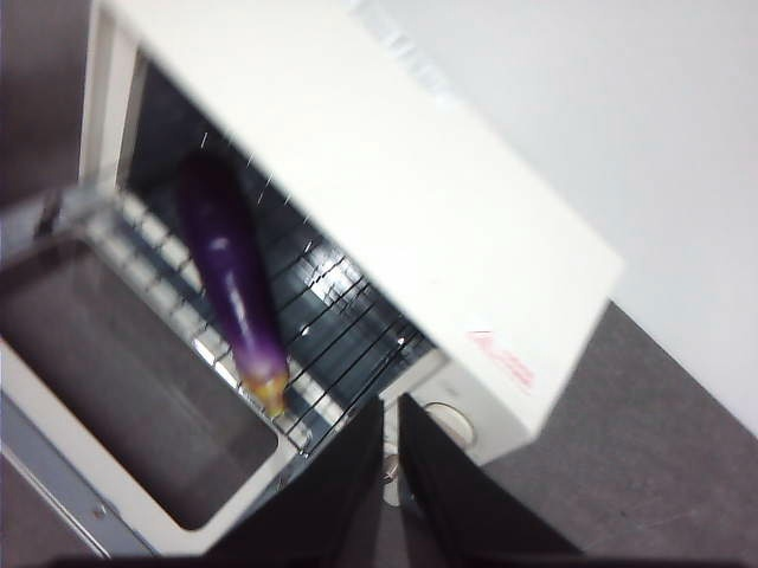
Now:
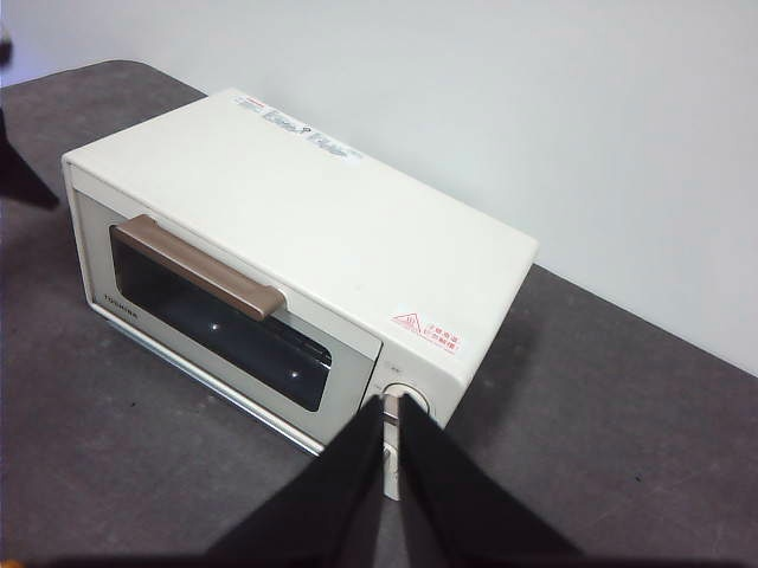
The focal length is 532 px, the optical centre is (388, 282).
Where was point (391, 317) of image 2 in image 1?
[464, 331]
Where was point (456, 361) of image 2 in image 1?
[527, 401]
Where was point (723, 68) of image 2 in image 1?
out of view
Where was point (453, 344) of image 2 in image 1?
[527, 381]
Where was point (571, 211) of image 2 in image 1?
[624, 214]
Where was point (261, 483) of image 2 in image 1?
[246, 452]
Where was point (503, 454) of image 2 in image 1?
[500, 464]
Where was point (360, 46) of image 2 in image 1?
out of view
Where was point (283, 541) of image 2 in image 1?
on the gripper
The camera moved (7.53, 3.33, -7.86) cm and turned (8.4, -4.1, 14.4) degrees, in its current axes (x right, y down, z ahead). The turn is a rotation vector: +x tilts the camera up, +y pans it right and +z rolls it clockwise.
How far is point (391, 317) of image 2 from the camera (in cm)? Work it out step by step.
Same point in image 1: (464, 331)
Lens distortion: small
With the camera's turn undone = (464, 331) rotated by (-8.4, 4.1, -14.4) degrees = (525, 385)
Disparity in x = 525 − 391 = 134 px
Pixels from centre = 525 − 388 = 137 px
Depth = (focal length × move right − pixels from centre × move ahead) ÷ disparity = (532 × 7.53 − 137 × (-7.86)) ÷ 134 = (4005.96 − (-1076.82)) ÷ 134 = 5082.78 ÷ 134 = 37.9 cm
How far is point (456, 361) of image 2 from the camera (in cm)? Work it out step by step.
Same point in image 1: (527, 401)
Lens distortion: small
With the camera's turn undone = (527, 401) rotated by (-8.4, 4.1, -14.4) degrees = (612, 443)
Disparity in x = 612 − 456 = 156 px
Pixels from centre = 612 − 388 = 224 px
Depth = (focal length × move right − pixels from centre × move ahead) ÷ disparity = (532 × 7.53 − 224 × (-7.86)) ÷ 156 = (4005.96 − (-1760.64)) ÷ 156 = 5766.6 ÷ 156 = 37.0 cm
